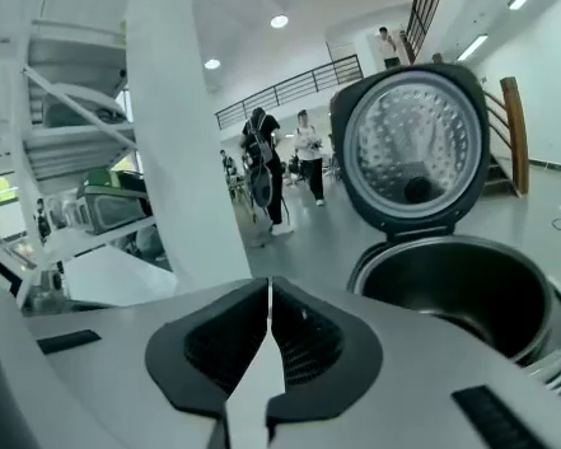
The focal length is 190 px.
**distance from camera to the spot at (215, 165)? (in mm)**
It's roughly 711 millimeters from the lens.

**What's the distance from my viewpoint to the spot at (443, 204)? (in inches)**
Maybe 10.7 inches.

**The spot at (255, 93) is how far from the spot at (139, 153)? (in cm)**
My estimate is 618.7 centimeters.

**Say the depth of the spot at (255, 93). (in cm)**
About 529.3 centimeters.

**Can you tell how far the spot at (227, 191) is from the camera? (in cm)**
The camera is 77.1 centimeters from the spot at (227, 191).

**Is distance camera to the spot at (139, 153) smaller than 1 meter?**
yes

